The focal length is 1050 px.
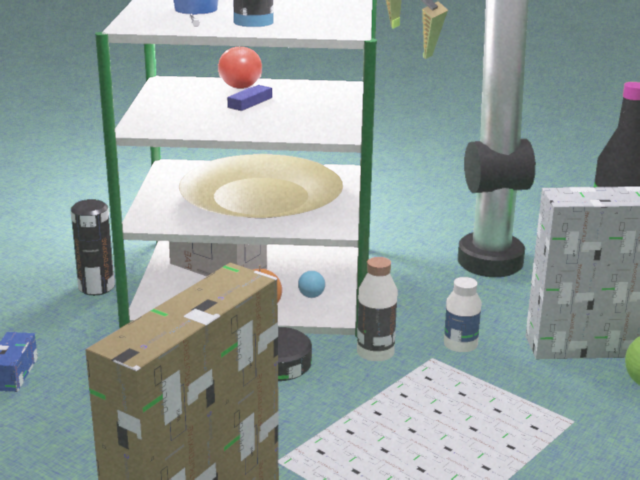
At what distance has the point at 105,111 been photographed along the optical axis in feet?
4.268

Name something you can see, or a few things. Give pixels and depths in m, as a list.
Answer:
- can (92,247): 1.485 m

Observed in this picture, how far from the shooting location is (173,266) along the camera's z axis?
1585 millimetres

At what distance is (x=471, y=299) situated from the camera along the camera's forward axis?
136.8 cm

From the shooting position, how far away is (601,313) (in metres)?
1.354

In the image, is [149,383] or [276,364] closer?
[149,383]

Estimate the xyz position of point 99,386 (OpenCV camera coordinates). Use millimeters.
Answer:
(-188, 125, 890)

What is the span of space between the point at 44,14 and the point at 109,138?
6.226 feet

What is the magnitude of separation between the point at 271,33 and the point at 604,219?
470 mm

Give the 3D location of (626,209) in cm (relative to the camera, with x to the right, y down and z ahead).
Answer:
(37.9, -3.8, 129.1)

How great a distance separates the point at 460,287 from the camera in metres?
1.364

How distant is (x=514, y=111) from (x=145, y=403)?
82.8 centimetres

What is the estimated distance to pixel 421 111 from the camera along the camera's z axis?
229.7cm

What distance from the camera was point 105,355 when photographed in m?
0.874

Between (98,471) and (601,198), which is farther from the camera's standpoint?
(601,198)

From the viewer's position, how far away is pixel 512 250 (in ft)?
5.233

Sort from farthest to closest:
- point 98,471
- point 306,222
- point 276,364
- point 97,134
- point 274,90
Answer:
point 97,134
point 274,90
point 306,222
point 276,364
point 98,471

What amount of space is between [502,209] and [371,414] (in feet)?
1.461
